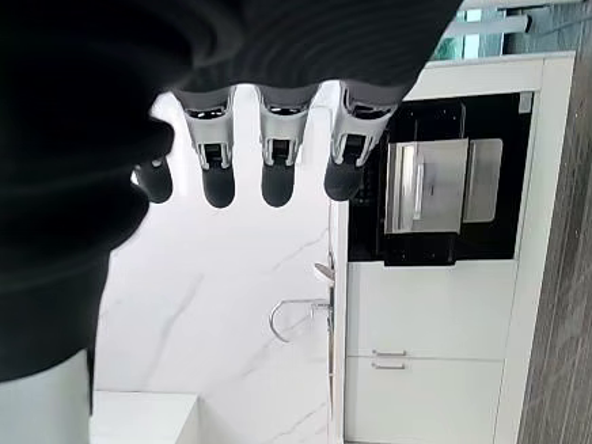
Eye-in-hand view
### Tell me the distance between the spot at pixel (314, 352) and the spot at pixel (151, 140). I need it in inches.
Roughly 65.1 inches.

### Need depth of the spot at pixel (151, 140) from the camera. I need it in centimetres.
Roughly 6.1 centimetres.

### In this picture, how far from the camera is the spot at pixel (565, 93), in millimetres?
The spot at pixel (565, 93) sits about 1303 millimetres away.

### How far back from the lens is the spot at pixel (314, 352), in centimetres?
Maybe 162.9 centimetres.

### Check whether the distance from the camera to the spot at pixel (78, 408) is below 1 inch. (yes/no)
No.

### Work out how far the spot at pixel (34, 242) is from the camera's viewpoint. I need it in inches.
Somewhere near 1.9 inches.

